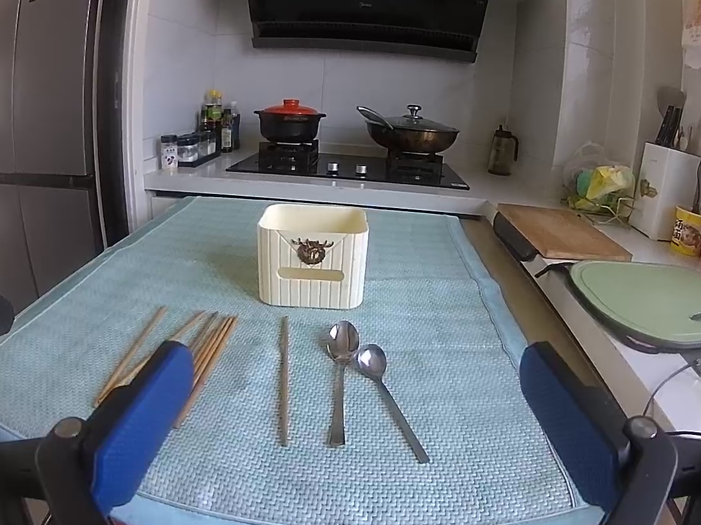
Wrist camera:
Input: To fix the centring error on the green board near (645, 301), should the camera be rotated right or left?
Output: right
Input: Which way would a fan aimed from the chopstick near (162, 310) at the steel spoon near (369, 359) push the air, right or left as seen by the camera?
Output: right
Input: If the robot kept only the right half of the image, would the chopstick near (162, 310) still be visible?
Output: no
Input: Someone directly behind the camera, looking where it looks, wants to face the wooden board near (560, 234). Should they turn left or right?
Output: right
